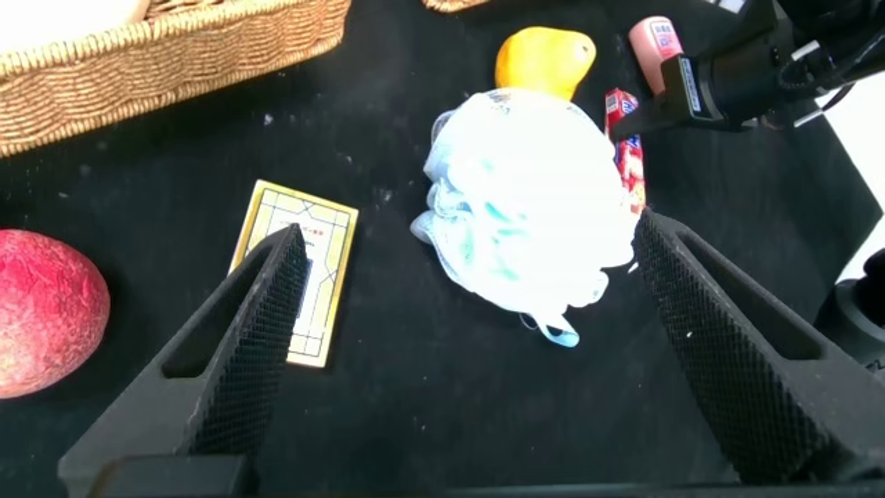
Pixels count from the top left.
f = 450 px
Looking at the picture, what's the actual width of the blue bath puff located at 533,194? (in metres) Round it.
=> about 0.15 metres
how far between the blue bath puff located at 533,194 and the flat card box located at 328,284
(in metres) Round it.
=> about 0.13 metres
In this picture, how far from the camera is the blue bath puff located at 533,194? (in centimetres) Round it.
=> about 25 centimetres
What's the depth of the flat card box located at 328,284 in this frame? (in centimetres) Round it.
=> about 26 centimetres
